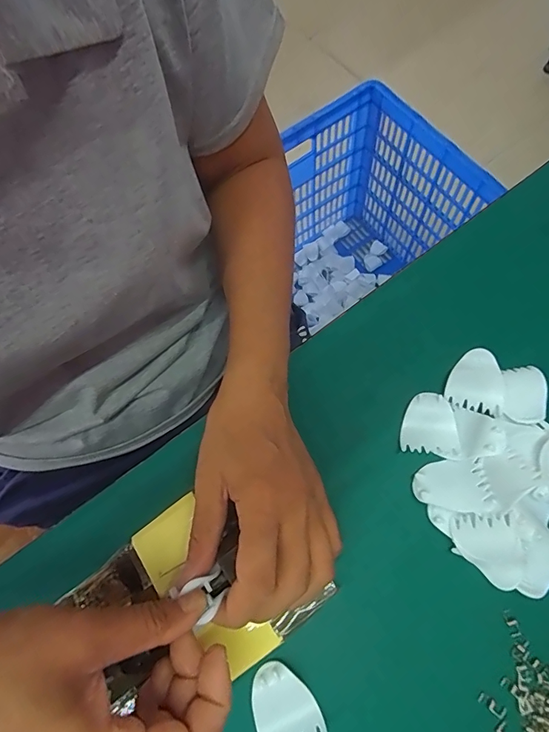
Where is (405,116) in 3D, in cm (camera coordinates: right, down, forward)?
(25.5, -48.8, 82.1)

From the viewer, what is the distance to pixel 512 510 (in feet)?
0.832

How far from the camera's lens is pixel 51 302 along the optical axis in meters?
0.239

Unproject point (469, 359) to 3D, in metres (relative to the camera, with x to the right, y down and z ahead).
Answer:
(0.144, -0.005, 0.311)

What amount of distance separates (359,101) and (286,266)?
2.410 ft

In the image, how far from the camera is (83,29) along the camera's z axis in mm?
180

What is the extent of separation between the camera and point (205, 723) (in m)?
0.192

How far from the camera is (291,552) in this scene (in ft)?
0.766

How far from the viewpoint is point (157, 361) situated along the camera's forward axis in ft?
1.234

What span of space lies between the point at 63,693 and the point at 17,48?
0.821 feet

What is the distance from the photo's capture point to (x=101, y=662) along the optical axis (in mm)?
184

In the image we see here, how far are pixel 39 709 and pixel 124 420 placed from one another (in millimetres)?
241

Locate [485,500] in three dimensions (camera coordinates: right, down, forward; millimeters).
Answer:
(134, 85, 267)

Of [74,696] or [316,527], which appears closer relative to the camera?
[74,696]

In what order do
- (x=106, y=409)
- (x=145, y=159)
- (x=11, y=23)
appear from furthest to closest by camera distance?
(x=106, y=409), (x=145, y=159), (x=11, y=23)

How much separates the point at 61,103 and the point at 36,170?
0.033 metres

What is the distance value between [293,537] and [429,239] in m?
0.914

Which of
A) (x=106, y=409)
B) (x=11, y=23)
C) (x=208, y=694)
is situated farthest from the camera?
(x=106, y=409)

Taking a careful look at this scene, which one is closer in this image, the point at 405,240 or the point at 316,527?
the point at 316,527

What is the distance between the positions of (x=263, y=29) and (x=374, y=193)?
830 millimetres

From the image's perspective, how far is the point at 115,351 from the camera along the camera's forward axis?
34.9 centimetres

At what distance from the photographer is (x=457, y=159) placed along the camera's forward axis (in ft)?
2.544
